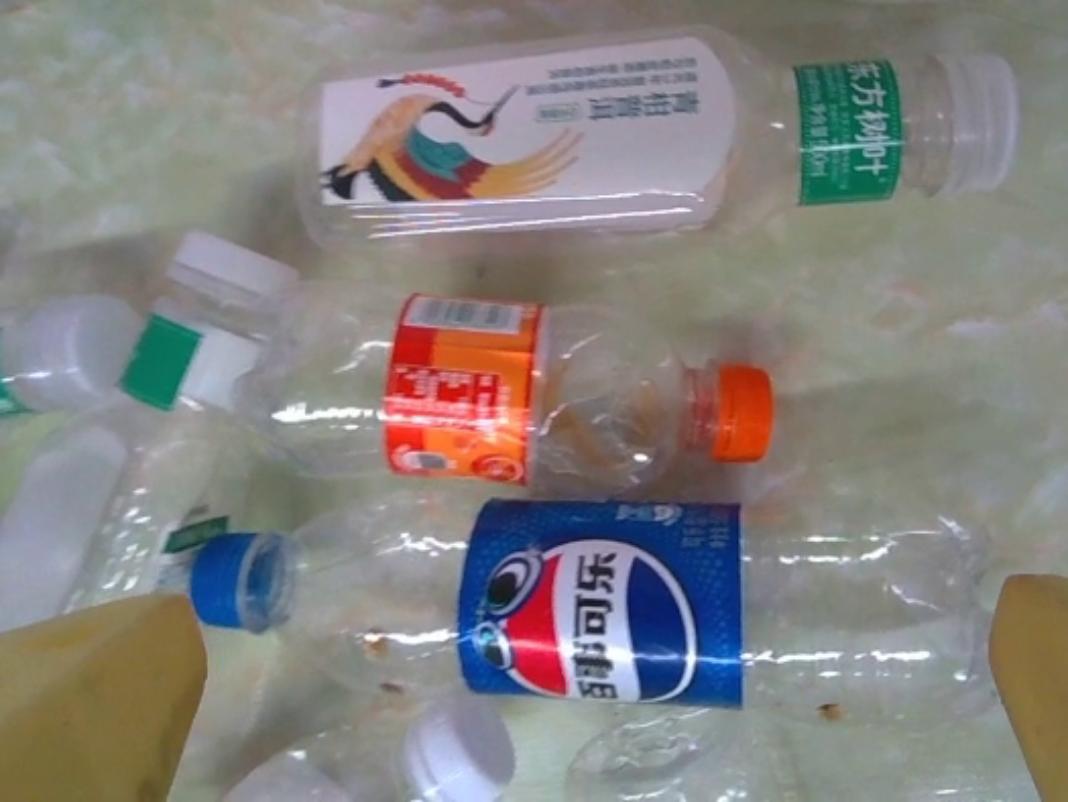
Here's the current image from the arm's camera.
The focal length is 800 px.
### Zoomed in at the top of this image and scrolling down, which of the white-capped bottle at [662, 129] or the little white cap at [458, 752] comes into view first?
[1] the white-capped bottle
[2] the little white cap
1

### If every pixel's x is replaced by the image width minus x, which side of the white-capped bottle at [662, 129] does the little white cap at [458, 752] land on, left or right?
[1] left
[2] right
2

